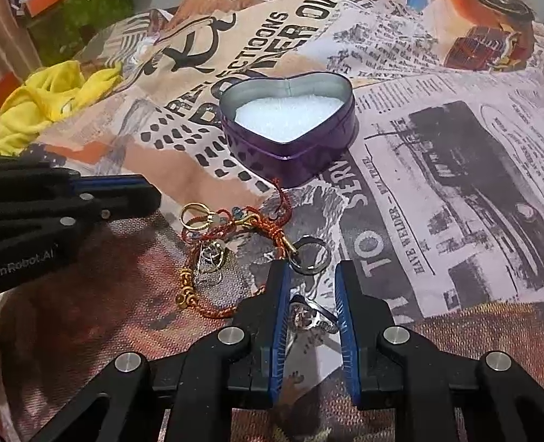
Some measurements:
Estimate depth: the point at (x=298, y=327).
about 14.8 cm

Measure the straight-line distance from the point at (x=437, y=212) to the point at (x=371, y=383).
about 13.2 cm

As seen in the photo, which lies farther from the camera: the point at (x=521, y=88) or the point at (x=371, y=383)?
the point at (x=521, y=88)

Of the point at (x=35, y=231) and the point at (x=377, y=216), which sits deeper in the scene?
the point at (x=377, y=216)

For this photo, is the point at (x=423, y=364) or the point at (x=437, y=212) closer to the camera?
the point at (x=423, y=364)

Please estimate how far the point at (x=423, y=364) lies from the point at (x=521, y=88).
about 31.0 cm

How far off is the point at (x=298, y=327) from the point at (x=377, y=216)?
about 7.6 cm

